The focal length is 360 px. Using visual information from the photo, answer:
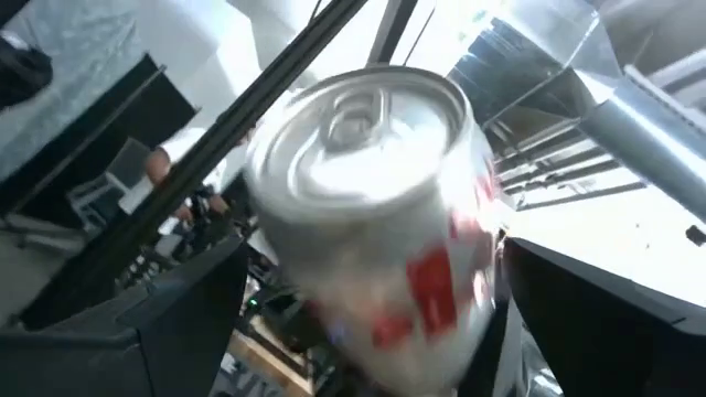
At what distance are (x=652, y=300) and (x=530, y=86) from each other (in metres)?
2.792

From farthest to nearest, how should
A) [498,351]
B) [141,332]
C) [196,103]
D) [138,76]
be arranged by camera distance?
1. [196,103]
2. [138,76]
3. [498,351]
4. [141,332]

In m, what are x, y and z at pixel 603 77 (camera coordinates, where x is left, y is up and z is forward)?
(-1.446, 0.678, 2.025)

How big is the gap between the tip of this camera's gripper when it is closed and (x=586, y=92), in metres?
2.428

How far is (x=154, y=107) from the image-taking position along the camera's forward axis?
2853 mm

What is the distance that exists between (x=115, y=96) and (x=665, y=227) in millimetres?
4346

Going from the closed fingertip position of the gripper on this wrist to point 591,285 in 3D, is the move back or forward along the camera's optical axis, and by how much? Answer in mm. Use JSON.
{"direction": "back", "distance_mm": 36}

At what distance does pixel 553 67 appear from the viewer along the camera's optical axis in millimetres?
2220

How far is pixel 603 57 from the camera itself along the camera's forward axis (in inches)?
84.07

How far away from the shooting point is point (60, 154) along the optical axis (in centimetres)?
259.4

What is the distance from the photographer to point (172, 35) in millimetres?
2777

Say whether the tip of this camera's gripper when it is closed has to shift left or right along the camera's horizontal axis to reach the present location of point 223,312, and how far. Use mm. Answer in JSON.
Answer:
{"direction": "left", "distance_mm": 43}

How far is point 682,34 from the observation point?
194.3cm

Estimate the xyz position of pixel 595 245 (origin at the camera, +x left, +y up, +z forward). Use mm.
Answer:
(-2286, -462, 3323)

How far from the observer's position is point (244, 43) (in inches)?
119.79

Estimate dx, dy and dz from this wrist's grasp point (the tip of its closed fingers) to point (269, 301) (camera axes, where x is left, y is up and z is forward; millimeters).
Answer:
(60, -46, 108)

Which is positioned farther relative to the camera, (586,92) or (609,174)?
(609,174)

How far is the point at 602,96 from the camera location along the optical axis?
78.41 inches

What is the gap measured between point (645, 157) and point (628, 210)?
1089mm

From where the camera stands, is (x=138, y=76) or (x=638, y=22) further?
(x=138, y=76)

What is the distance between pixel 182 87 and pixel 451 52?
214.6cm

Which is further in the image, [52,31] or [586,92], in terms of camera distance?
[52,31]

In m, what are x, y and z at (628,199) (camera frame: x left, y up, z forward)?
(-2.240, -0.024, 2.862)

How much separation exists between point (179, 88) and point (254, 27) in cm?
81.7

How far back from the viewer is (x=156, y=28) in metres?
2.710

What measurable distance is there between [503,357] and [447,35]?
278.3cm

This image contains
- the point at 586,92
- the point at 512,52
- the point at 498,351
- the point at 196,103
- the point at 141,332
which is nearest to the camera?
the point at 141,332
